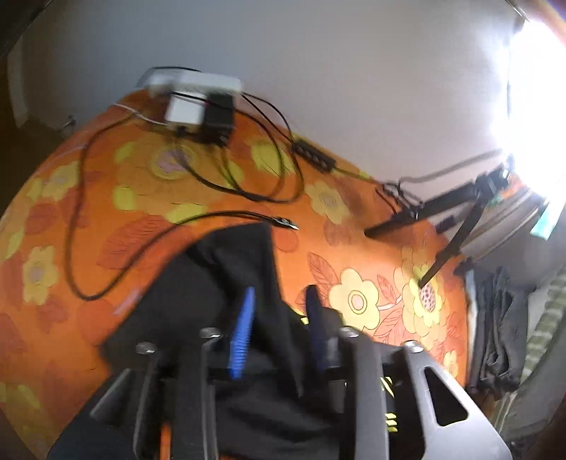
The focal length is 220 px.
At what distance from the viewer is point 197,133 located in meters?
0.242

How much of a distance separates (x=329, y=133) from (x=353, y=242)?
18.1 cm

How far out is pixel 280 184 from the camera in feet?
0.846

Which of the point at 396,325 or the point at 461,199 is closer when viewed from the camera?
the point at 461,199

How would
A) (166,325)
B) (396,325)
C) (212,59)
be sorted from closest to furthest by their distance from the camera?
(166,325), (396,325), (212,59)

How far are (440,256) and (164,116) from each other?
43.6 centimetres

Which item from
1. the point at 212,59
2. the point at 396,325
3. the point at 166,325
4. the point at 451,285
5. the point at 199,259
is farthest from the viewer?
the point at 451,285

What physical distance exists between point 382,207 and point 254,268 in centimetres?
24.6

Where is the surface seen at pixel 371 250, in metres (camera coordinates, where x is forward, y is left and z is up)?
(0.261, -0.119, -0.021)

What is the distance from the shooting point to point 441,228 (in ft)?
1.175

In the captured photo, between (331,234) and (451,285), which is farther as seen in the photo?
(451,285)

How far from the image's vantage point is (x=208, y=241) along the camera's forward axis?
0.177 meters

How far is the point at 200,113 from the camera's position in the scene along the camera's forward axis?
0.229m

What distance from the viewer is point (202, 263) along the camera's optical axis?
0.171 metres

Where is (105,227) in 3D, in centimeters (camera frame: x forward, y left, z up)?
(15.6, 16.2, 0.6)

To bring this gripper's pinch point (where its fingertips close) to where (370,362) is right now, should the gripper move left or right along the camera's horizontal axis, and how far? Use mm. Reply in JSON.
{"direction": "right", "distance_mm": 29}

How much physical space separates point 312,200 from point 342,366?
22.1 cm

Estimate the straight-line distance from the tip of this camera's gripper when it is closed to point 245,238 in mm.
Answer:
73

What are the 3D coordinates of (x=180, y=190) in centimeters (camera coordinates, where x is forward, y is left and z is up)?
(20.5, 10.1, 4.5)

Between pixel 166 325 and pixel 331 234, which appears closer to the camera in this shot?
pixel 166 325

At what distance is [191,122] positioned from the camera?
0.737 feet

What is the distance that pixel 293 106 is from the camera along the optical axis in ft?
0.957

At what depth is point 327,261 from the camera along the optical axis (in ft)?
0.742

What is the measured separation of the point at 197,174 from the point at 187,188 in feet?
0.067

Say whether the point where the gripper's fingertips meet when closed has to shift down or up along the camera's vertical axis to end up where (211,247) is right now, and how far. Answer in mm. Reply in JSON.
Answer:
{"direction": "up", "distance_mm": 24}

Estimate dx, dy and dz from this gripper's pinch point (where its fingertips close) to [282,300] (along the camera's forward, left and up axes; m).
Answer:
(0.044, -0.004, -0.020)

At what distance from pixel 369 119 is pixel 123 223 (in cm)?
34.2
